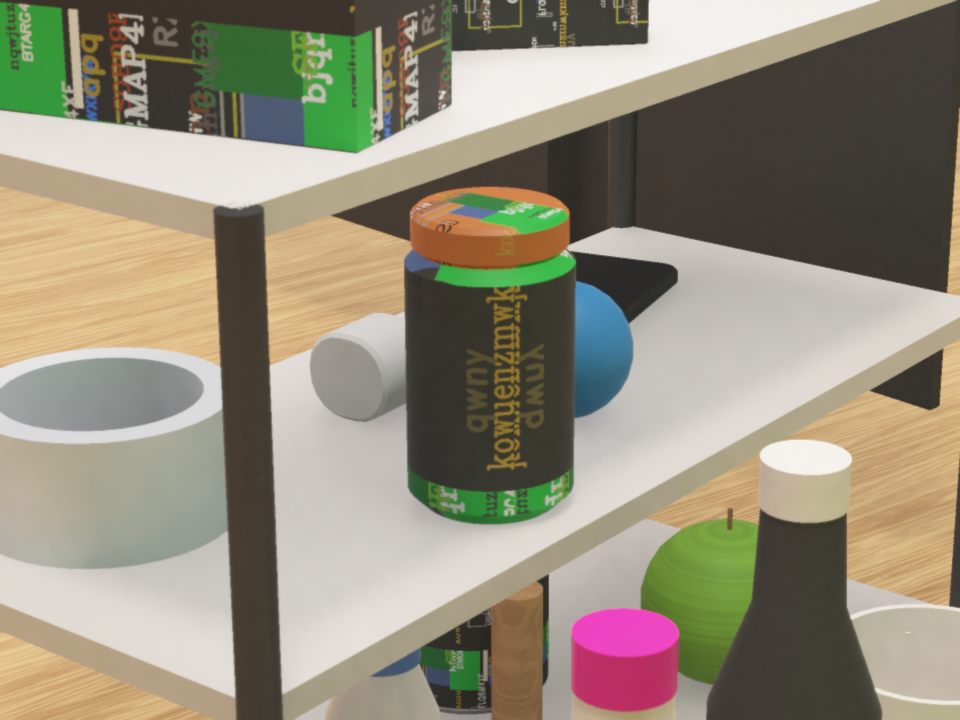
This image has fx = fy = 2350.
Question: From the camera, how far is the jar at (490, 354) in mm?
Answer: 836

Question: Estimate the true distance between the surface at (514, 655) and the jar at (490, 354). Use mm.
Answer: 225

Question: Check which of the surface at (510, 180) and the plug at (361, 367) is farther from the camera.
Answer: surface at (510, 180)

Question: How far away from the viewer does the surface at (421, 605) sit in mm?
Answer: 803

